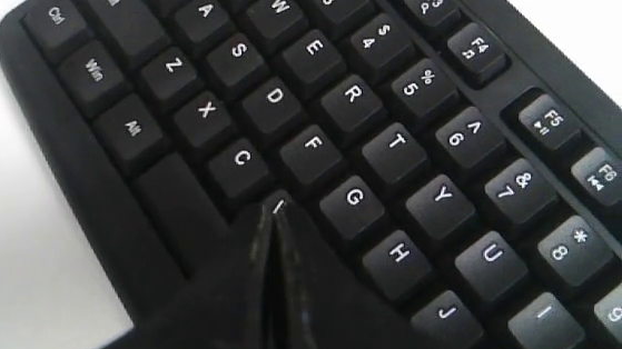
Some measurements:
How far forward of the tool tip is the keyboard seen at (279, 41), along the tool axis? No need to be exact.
Still 3 in.

